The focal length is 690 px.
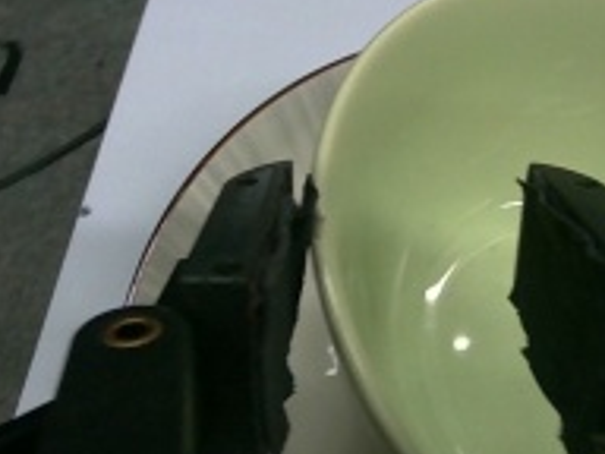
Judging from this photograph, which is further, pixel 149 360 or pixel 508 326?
pixel 508 326

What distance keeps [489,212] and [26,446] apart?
0.409 feet

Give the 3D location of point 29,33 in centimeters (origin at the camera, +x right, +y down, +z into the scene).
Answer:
(-41.6, -29.8, 106.5)

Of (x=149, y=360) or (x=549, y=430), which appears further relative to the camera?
(x=549, y=430)

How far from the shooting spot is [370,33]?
0.22 meters

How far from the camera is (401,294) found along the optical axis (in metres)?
0.15

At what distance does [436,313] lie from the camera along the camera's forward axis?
0.16 m

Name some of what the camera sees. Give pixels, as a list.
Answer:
- white plate (206, 178)

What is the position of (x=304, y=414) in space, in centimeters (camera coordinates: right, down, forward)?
(0.1, 4.1, 15.2)

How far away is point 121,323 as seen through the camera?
72 mm

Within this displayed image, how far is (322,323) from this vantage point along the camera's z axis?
0.533ft

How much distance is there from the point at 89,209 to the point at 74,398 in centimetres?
12.5

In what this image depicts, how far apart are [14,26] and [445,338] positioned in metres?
1.08

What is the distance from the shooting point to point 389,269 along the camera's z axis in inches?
5.86

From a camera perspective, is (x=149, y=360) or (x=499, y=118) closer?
(x=149, y=360)

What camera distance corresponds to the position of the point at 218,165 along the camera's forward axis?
0.498ft

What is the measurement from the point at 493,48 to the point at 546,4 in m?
0.01

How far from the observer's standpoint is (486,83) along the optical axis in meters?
0.14
